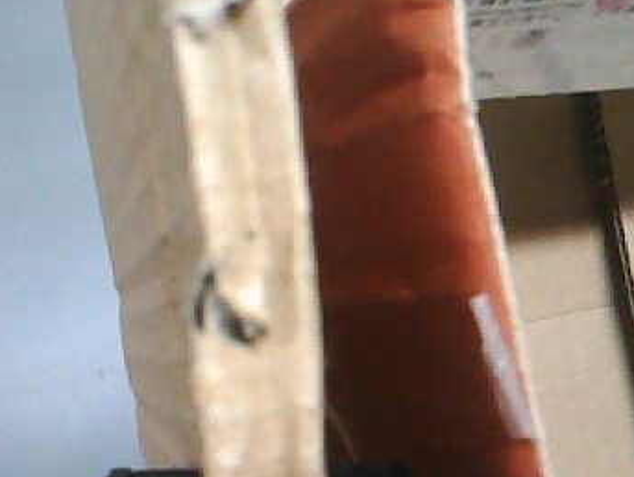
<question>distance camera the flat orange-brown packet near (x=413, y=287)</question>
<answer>around 13.9 centimeters</answer>
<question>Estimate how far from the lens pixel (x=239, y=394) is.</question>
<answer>around 9.0 centimeters</answer>
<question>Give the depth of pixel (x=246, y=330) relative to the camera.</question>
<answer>around 9.2 centimeters</answer>
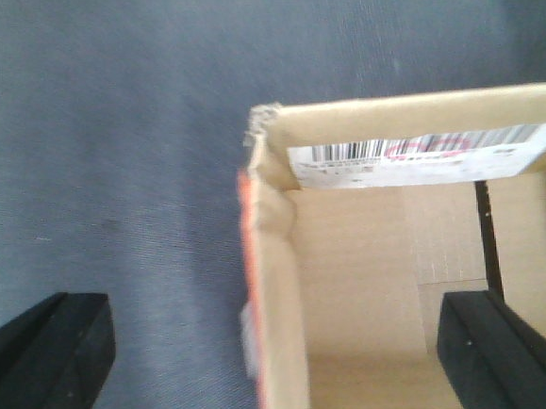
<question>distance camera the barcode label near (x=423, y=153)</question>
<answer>around 17.9 centimeters</answer>
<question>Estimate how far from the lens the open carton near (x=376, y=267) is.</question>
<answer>around 30.6 centimeters</answer>
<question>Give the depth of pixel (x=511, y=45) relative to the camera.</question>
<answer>around 29.6 centimeters</answer>
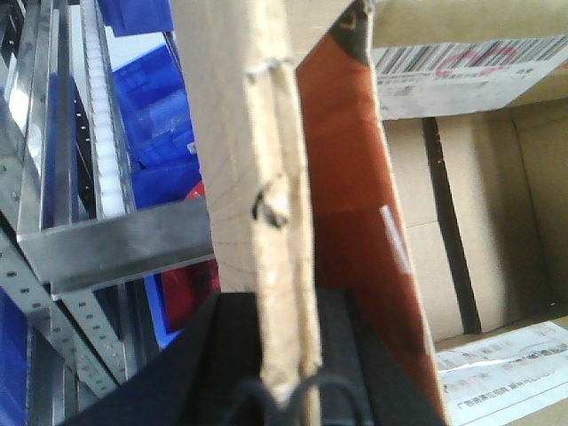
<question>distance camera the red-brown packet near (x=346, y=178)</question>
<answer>around 13.3 centimeters</answer>
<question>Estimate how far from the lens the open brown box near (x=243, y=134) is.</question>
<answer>around 8.6 centimeters</answer>
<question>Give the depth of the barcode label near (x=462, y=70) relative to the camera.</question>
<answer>around 23.3 centimeters</answer>
